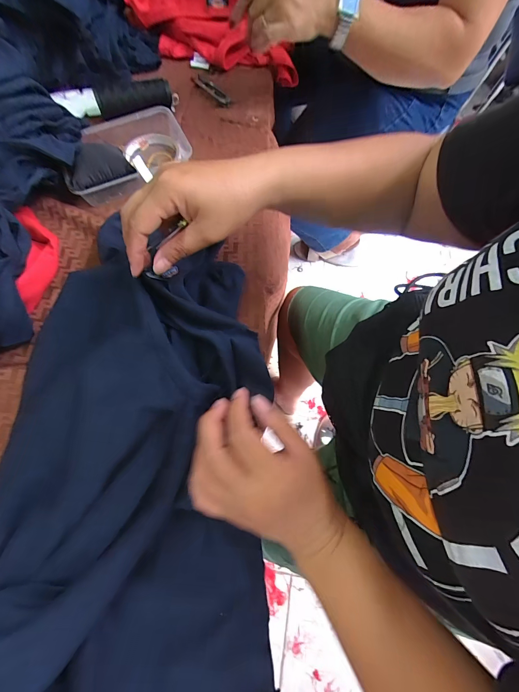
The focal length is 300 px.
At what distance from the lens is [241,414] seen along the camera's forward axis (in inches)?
8.49

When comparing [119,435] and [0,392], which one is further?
[0,392]

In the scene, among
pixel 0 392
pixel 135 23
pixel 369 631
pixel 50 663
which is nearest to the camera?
pixel 369 631

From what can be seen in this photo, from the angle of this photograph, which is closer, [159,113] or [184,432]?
[184,432]

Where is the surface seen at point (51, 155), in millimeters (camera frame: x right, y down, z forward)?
(-254, -233, 369)

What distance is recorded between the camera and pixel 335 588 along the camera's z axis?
0.213 metres

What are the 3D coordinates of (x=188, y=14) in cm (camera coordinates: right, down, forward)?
(-12.8, -60.2, 54.7)

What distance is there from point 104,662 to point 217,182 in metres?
0.372

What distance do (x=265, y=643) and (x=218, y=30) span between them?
0.882 m

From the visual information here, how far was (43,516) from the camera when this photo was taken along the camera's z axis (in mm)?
259

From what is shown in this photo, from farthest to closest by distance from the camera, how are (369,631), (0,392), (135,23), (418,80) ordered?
(135,23), (418,80), (0,392), (369,631)

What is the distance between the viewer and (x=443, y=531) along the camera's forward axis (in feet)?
0.633

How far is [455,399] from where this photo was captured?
200mm

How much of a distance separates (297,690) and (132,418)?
95.5 centimetres

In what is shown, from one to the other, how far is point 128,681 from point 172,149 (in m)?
0.611

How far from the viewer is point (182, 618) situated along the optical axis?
0.803 ft

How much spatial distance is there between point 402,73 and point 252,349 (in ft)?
1.750

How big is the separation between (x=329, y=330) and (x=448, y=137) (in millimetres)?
289

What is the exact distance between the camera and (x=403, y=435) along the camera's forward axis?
10.07 inches

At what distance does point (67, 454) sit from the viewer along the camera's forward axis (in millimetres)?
270

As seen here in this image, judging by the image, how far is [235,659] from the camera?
24.3 centimetres

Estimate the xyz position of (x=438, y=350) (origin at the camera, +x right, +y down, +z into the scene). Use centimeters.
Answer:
(13.2, 0.3, 22.3)
